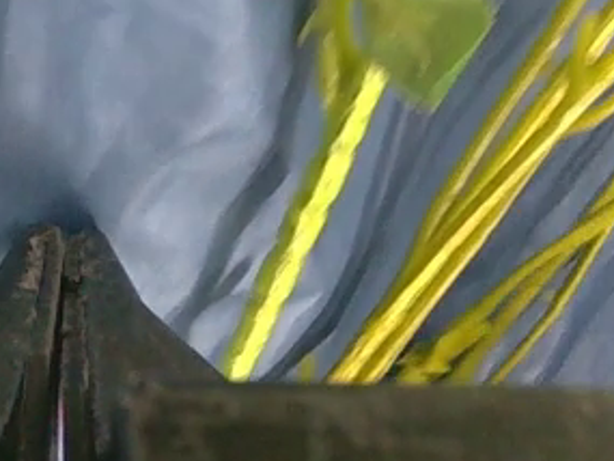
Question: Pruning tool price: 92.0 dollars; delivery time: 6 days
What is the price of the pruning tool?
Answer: The pruning tool costs 92.0 dollars.

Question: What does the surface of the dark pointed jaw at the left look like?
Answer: It looks worn and scuffed, with brownish marks and a groove running along it.

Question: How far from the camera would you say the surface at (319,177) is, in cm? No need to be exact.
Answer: about 15 centimetres

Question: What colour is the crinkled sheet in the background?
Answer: Greyish blue

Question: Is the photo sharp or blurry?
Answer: Somewhat blurry

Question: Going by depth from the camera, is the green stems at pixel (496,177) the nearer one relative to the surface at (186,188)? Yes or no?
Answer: no

